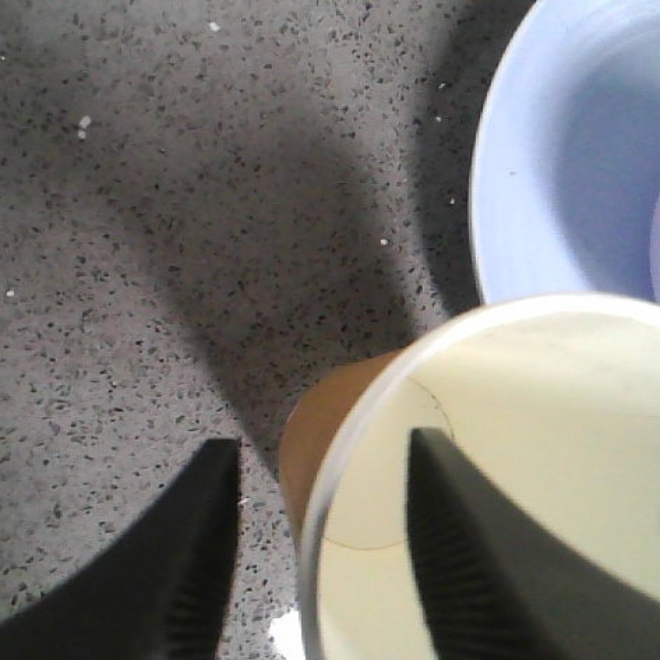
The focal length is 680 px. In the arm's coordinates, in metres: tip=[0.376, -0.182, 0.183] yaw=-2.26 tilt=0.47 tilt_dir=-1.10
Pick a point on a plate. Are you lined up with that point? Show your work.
Plate: at (604, 84)
Where the gripper would land: (322, 477)
Error right in the picture ≈ 0.117 m
Error up in the picture ≈ 0.113 m
Picture right, in the arm's axes = (cos(yaw), sin(yaw)) = (cos(-2.26), sin(-2.26)) = (-0.636, -0.772)
Picture up, in the arm's axes = (-sin(yaw), cos(yaw)) = (0.772, -0.636)
Move = error right × picture right + error up × picture up = 0.117 × (-0.636, -0.772) + 0.113 × (0.772, -0.636) = (0.013, -0.162) m
Goal = tip + move = (0.376, -0.182) + (0.013, -0.162) = (0.389, -0.344) m
Distance to move = √(0.013² + (-0.162)²) = 0.163 m
Lined up (within 0.02 m)? 0.163 ≥ 0.02, so no
